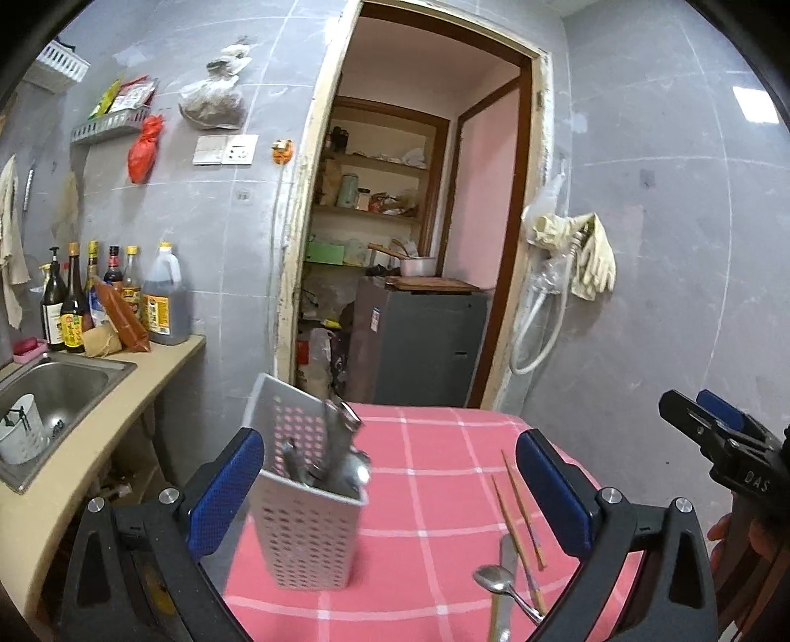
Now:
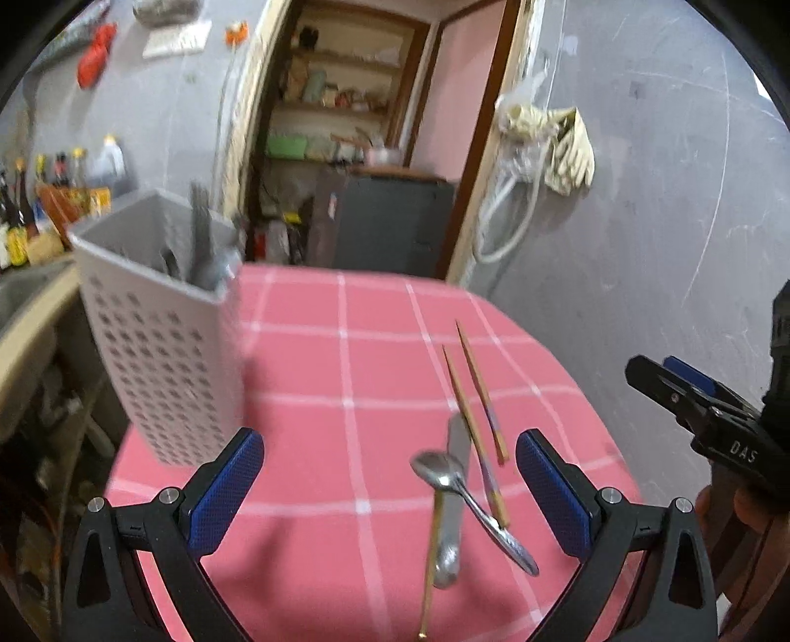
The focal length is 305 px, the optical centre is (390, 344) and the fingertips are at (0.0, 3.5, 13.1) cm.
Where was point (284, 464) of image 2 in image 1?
[379, 582]
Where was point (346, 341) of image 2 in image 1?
[414, 479]
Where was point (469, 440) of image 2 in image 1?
[516, 554]
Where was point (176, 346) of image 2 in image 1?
[325, 525]
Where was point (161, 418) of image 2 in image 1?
[295, 561]
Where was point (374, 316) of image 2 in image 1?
[434, 452]
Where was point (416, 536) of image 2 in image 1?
[480, 627]
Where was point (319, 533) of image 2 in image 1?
[412, 629]
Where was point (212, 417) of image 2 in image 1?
[338, 561]
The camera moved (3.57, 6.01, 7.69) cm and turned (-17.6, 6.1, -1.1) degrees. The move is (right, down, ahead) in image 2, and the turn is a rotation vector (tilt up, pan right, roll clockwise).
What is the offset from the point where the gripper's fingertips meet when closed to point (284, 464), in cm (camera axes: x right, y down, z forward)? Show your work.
Same point in image 1: (379, 582)
Lens distortion: too large to triangulate
Depth by eye: about 19.9 cm
Right of the camera: about -7.7 cm
Down from the camera: about 8.7 cm
From the fingertips = (right, down, depth) - fingertips = (-7.7, 8.7, 19.9) - (0.0, 3.5, 13.1) = (-7.7, 5.2, 6.8) cm
Between the fingers? no
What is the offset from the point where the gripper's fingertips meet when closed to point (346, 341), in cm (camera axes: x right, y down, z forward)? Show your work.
Same point in image 1: (414, 479)
Lens distortion: too large to triangulate
Depth by eye: about 34.0 cm
Right of the camera: about -5.0 cm
Down from the camera: about -0.2 cm
From the fingertips = (right, down, depth) - fingertips = (-5.0, -0.2, 34.0) - (0.0, 3.5, 13.1) = (-5.0, -3.7, 20.9) cm
Between the fingers? no
